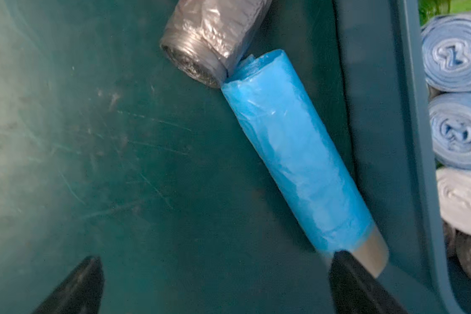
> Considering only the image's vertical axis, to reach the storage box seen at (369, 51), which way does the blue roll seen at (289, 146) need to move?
Up
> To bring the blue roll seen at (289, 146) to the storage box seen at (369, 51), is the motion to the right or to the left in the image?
Right
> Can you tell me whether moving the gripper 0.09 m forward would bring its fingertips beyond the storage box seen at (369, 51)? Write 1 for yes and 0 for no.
0
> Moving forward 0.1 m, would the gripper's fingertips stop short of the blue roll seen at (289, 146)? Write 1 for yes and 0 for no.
0
